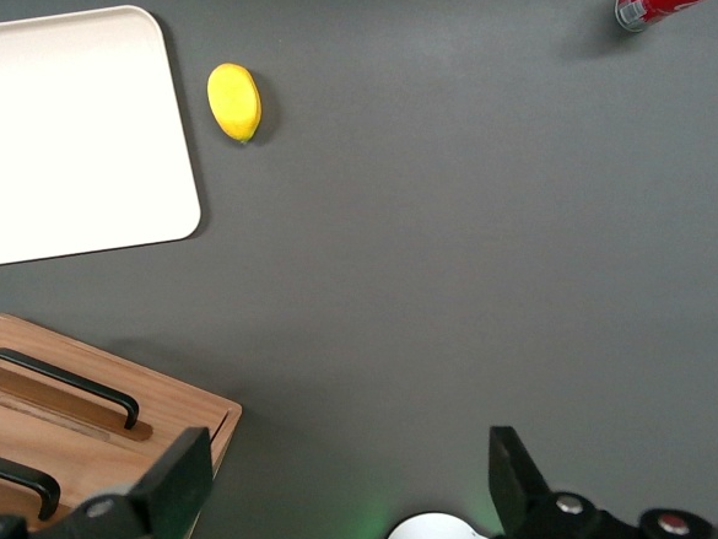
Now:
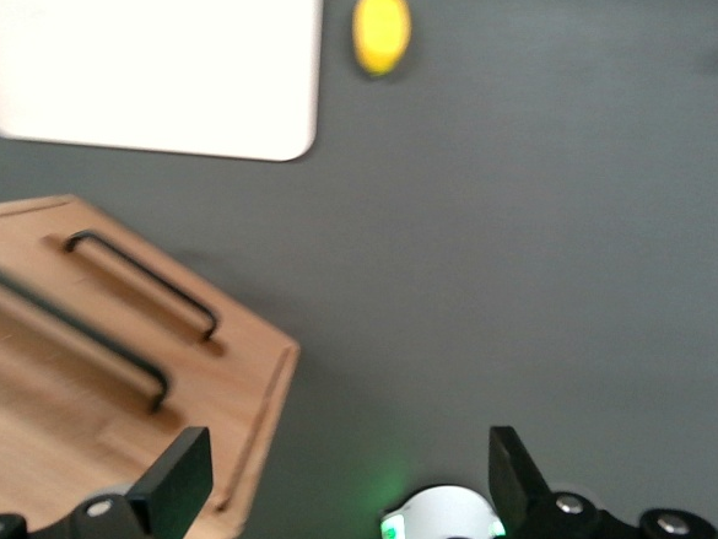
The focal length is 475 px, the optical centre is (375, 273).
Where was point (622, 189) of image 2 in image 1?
[515, 189]
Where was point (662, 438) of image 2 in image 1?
[631, 423]
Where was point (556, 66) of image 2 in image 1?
[414, 90]
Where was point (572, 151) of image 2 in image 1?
[454, 165]
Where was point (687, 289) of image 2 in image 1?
[611, 269]
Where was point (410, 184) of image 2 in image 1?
[306, 232]
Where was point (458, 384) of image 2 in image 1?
[407, 412]
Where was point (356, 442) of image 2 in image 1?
[323, 489]
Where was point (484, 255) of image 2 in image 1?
[396, 283]
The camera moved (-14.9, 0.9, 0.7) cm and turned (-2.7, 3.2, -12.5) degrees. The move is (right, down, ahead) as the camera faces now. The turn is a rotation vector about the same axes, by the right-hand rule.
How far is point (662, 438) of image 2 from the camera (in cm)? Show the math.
In image 1: (631, 423)
Lens distortion: small
Corrected for the turn = (631, 423) rotated by (2.7, -3.2, 12.5) degrees = (560, 442)
Disparity in x = 560 − 662 = -102 px
Pixels from centre = 560 − 375 = 185 px
Depth = (focal length × move right − pixels from centre × move ahead) ÷ disparity = (475 × (-14.9) − 185 × 0.7) ÷ (-102) = (-7077.5 − 129.5) ÷ (-102) = -7207 ÷ (-102) = 70.7 cm
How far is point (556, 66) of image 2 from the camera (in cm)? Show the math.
In image 1: (414, 90)
Lens distortion: small
Corrected for the turn = (414, 90) rotated by (2.7, -3.2, 12.5) degrees = (430, 75)
Disparity in x = 430 − 556 = -126 px
Pixels from centre = 430 − 375 = 55 px
Depth = (focal length × move right − pixels from centre × move ahead) ÷ disparity = (475 × (-14.9) − 55 × 0.7) ÷ (-126) = (-7077.5 − 38.5) ÷ (-126) = -7116 ÷ (-126) = 56.5 cm
